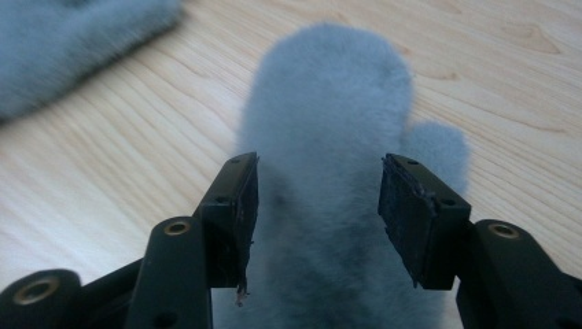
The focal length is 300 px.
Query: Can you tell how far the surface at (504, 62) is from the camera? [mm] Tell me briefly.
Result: From the lens, the surface at (504, 62) is about 189 mm away.
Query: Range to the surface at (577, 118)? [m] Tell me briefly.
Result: The surface at (577, 118) appears at a camera distance of 0.17 m.
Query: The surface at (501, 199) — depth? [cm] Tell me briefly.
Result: From the lens, the surface at (501, 199) is about 15 cm away.
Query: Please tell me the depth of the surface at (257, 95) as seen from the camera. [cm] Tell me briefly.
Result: The camera is separated from the surface at (257, 95) by 16 cm.
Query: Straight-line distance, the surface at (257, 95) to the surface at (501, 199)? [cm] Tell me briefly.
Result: The estimated distance from the surface at (501, 199) to the surface at (257, 95) is 14 cm.
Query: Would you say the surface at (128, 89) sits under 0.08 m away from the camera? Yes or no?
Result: no
